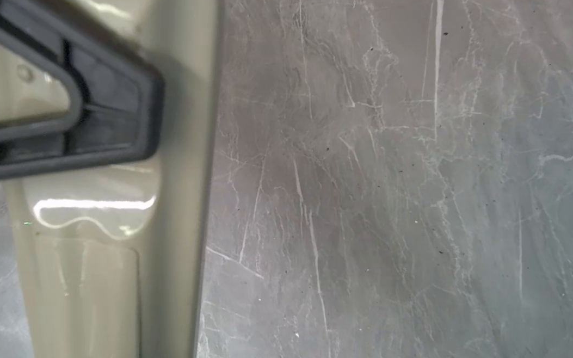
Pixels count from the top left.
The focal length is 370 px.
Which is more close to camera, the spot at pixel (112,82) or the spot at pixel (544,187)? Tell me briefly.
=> The spot at pixel (112,82) is closer to the camera.
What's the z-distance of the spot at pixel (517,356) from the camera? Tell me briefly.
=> About 285 mm.
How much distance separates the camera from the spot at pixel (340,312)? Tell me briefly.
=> 277 mm or so.
